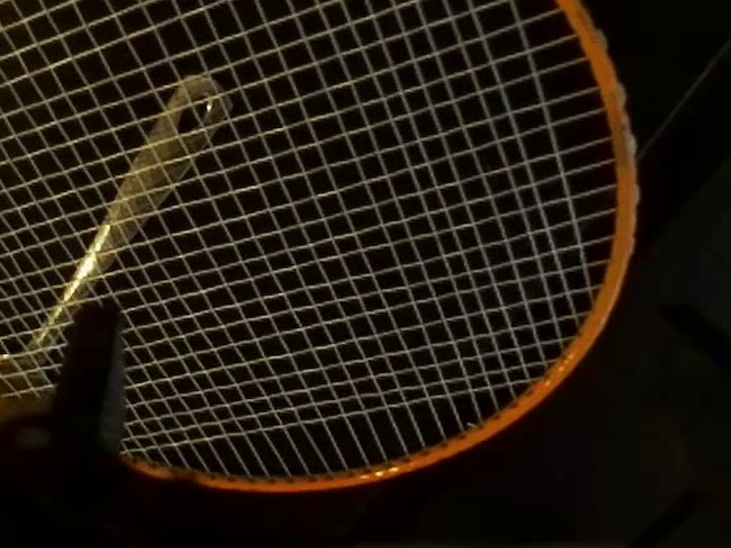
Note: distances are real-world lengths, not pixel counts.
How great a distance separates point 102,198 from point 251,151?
0.063 metres

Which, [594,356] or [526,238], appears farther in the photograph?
[594,356]

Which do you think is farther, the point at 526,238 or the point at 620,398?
the point at 620,398

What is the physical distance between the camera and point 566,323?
1.257 ft

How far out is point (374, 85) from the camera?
326 mm

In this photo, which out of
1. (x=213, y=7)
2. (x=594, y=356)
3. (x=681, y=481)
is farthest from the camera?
(x=681, y=481)

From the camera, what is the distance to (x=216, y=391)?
1.369 ft

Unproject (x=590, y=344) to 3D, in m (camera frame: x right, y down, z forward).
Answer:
(0.082, 0.026, 0.380)

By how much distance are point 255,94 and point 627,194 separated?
0.129 m

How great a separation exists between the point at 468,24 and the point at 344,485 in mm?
213

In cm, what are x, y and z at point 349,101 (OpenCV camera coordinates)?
(-0.6, -5.9, 33.0)

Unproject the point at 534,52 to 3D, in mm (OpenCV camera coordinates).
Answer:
(53, -71, 316)

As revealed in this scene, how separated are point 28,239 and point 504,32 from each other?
0.656ft

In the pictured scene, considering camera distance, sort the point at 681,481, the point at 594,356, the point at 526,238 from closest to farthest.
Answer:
1. the point at 526,238
2. the point at 594,356
3. the point at 681,481

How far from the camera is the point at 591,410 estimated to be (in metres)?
0.413

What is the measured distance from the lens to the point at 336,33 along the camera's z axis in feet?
1.031

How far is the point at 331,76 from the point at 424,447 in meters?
0.176

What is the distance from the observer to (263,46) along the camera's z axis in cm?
31.8

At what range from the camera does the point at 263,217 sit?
361mm

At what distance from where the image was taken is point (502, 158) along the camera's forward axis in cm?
33.9

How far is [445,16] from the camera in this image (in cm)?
30.9

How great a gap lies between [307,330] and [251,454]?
8.1 cm
